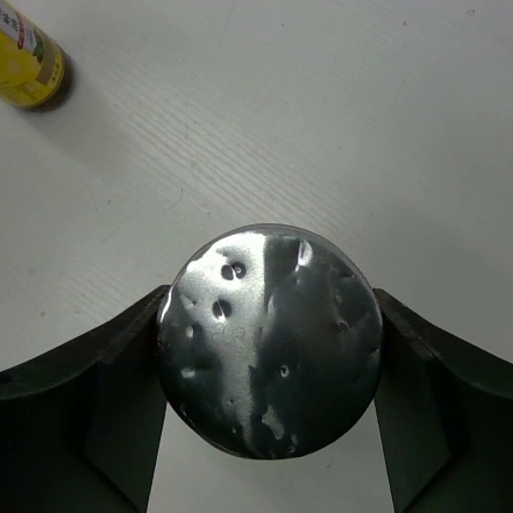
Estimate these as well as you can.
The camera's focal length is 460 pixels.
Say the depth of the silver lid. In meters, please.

0.108

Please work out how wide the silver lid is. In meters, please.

0.053

